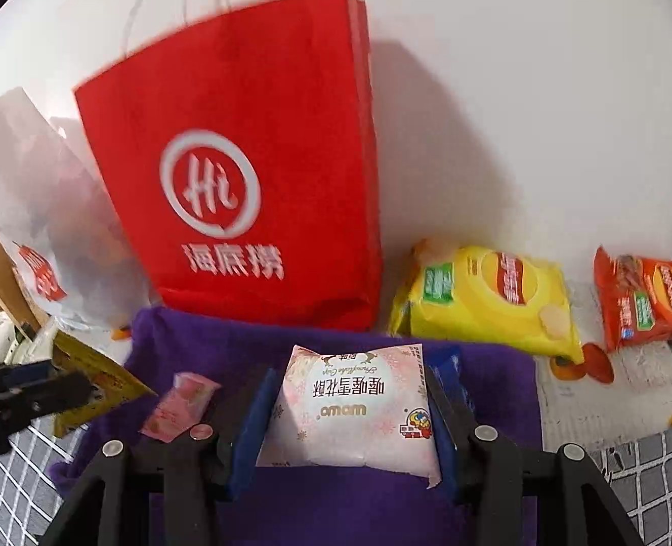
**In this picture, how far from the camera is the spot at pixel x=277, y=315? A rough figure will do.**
~27 cm

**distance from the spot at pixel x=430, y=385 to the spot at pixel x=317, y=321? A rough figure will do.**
~17 cm

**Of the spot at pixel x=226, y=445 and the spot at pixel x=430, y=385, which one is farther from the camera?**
The spot at pixel x=430, y=385

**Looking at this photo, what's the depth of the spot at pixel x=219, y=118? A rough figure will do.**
~17 cm

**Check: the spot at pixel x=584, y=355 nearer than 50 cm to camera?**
Yes

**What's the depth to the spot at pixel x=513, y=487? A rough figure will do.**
~5 cm

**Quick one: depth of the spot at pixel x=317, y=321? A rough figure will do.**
~26 cm

